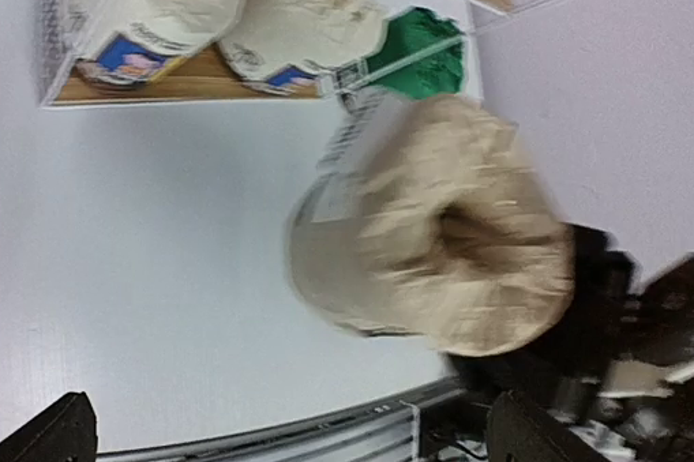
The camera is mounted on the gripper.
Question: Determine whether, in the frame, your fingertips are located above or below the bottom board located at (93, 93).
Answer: below

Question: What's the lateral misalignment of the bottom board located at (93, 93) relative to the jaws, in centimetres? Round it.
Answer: 16 left

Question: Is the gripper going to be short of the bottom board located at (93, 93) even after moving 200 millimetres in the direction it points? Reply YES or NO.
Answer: YES

